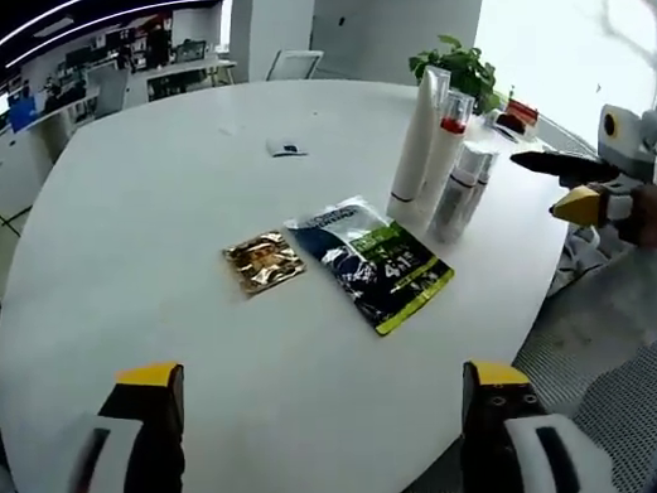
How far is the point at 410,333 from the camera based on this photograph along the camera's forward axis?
0.700ft

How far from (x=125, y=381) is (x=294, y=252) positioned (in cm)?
20.6

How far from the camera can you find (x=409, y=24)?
1.967 m

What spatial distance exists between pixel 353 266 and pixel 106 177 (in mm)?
449

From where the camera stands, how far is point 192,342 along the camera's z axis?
0.596 ft

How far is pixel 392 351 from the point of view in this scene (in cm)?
20.0

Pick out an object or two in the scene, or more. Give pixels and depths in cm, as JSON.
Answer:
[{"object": "gold sachet", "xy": [264, 262], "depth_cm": 25.0}, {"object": "round white table", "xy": [138, 233], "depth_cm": 25.6}, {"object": "dark-green pouch", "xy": [371, 260], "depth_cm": 26.5}, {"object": "small card", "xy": [285, 148], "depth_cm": 44.1}]

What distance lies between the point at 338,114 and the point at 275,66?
2.125 ft

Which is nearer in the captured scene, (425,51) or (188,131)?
(188,131)

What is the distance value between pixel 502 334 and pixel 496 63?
258.4 cm

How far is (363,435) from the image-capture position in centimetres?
14.9

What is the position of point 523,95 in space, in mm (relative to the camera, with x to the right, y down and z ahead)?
(1710, -1306, 1561)

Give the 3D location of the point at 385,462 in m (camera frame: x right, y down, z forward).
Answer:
(0.040, 0.146, 0.134)

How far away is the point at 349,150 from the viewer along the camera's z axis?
18.40 inches

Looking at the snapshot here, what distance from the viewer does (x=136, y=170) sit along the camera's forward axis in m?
0.359

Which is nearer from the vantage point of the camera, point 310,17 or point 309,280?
point 309,280

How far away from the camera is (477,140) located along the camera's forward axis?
0.718 m

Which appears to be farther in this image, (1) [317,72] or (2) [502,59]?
(1) [317,72]
